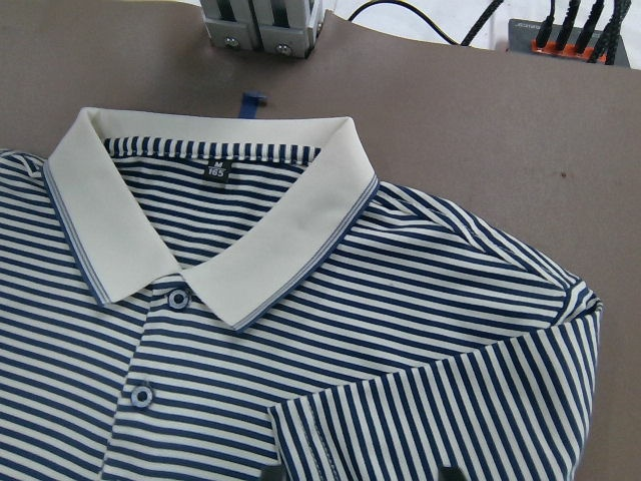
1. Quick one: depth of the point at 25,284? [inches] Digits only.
9.9
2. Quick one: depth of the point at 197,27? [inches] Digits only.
11.9
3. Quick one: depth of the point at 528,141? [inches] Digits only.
10.5
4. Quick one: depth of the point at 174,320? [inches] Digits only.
9.4
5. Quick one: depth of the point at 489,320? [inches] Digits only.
9.1
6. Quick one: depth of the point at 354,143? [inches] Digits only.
10.1
